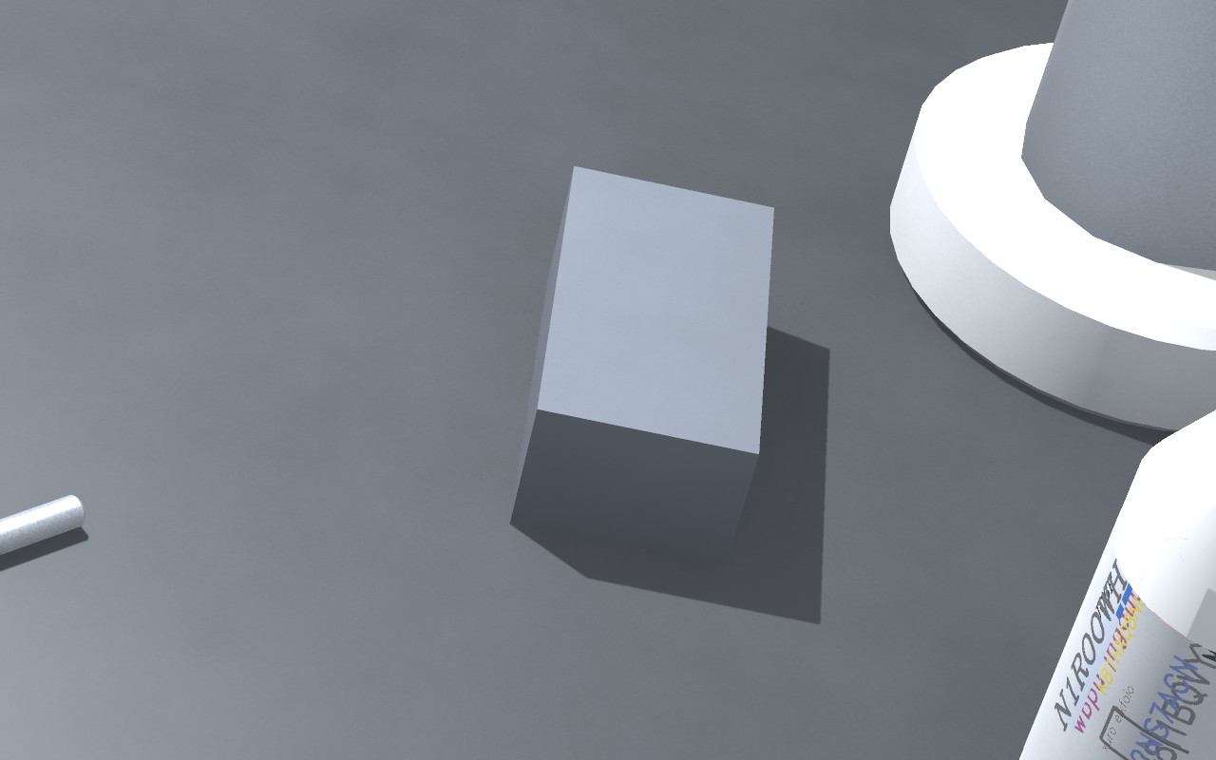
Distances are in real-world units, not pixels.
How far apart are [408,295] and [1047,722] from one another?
212 mm

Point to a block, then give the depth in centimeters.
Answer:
[648,369], 71.8 centimeters

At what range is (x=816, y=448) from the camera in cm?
76.4

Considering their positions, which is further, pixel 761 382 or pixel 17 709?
pixel 761 382

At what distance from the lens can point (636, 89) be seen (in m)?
0.872

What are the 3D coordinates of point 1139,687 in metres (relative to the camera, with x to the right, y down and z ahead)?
(0.108, 0.062, 0.623)

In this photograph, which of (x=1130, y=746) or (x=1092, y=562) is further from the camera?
(x=1092, y=562)

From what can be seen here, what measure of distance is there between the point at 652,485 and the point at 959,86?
18.8 centimetres

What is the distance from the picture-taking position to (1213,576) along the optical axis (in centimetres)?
60.1

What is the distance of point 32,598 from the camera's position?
2.204ft

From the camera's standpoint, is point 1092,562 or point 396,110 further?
point 396,110

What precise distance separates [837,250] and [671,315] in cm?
10.9

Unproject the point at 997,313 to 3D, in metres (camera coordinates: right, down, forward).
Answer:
(0.101, -0.017, 0.792)

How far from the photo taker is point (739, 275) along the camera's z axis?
752 mm

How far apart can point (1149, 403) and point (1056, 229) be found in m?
0.051

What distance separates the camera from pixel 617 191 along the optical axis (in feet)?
2.525

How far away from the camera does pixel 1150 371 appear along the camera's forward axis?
0.781 metres

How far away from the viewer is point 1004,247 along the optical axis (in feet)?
2.581
